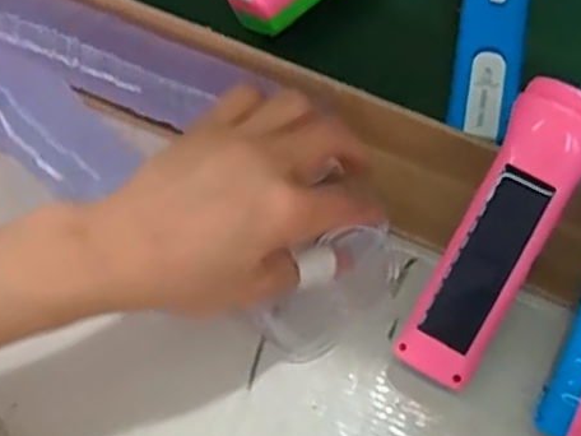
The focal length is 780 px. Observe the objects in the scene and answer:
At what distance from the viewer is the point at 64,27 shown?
1.591 ft

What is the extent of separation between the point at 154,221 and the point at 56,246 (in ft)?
0.127

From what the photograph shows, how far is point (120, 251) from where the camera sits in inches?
12.95

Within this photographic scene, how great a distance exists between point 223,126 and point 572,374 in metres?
0.198

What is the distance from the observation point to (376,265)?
1.423ft

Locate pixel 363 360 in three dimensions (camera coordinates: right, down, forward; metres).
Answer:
(0.039, 0.076, 0.412)

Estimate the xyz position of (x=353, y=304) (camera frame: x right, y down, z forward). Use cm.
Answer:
(3.5, 4.8, 42.8)

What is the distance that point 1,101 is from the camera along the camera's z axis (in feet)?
1.542

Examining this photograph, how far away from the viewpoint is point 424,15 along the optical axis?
612 mm

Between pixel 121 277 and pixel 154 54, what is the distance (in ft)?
0.593

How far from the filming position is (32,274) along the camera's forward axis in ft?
1.052

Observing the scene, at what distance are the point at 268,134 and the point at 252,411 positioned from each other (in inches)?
5.76

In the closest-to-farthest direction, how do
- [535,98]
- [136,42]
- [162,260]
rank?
[162,260], [535,98], [136,42]

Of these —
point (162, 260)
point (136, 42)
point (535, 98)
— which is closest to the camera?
point (162, 260)

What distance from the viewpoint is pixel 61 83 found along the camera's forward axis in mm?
488

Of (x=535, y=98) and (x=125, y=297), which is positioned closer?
(x=125, y=297)

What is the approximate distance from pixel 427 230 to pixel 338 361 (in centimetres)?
9.1

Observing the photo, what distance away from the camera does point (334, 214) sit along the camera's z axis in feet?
1.166

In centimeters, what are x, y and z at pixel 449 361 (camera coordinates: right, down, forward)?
(7.8, 7.1, 37.6)

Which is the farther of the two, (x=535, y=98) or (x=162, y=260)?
(x=535, y=98)

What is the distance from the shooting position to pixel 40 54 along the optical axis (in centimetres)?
48.5

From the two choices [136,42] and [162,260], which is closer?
[162,260]
